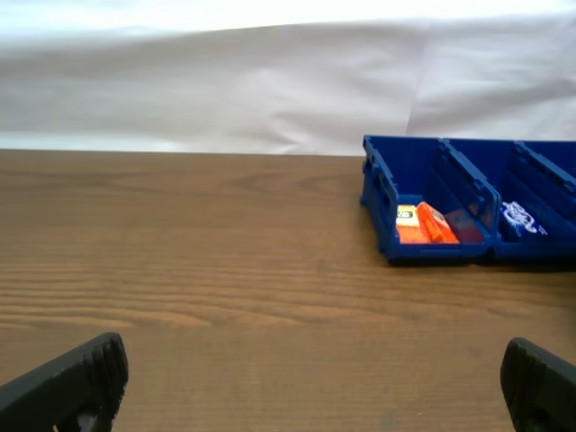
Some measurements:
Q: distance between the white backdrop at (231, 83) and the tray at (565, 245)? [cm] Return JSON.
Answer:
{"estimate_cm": 47}
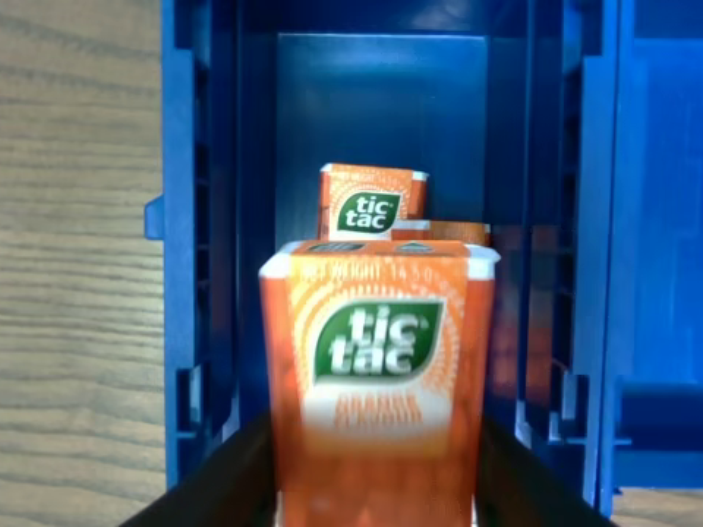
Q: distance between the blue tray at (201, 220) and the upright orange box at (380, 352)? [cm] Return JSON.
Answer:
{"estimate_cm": 6}
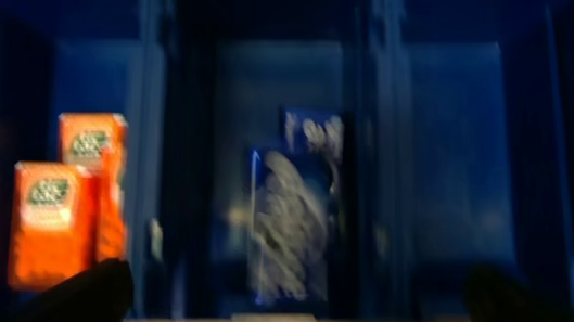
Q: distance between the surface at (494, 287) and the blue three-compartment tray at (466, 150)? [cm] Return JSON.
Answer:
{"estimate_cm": 15}
